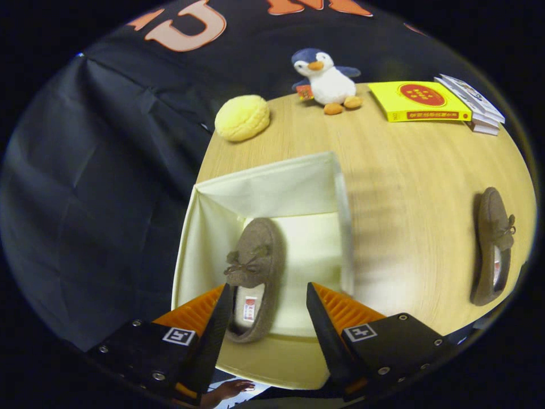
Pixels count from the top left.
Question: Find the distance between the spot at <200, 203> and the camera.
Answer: Looks like 24.4 centimetres.

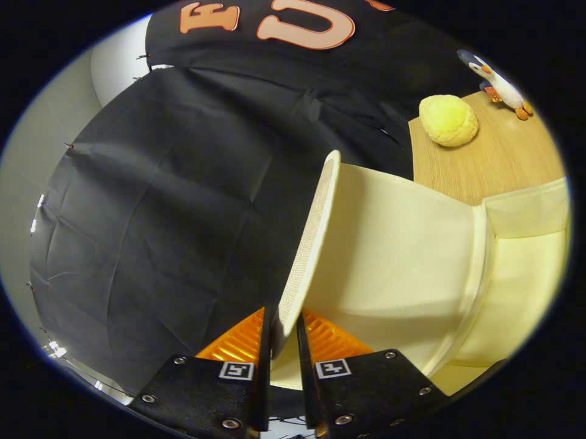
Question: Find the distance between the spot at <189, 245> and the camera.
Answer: Looks like 58.1 centimetres.

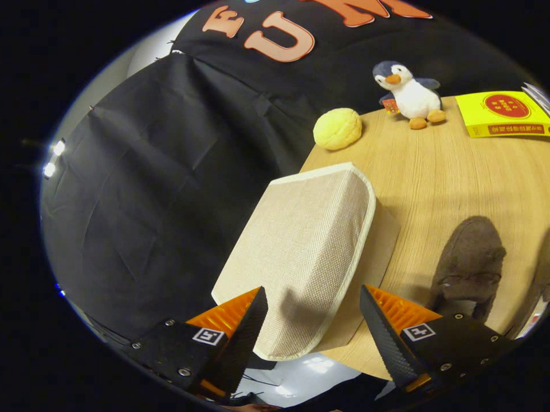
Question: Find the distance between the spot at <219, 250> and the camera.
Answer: Looks like 88.5 centimetres.

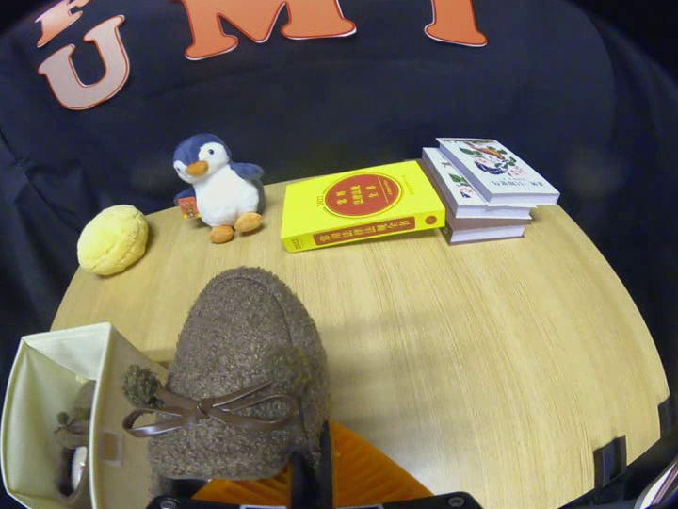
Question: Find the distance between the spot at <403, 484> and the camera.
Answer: Looks like 7.4 centimetres.

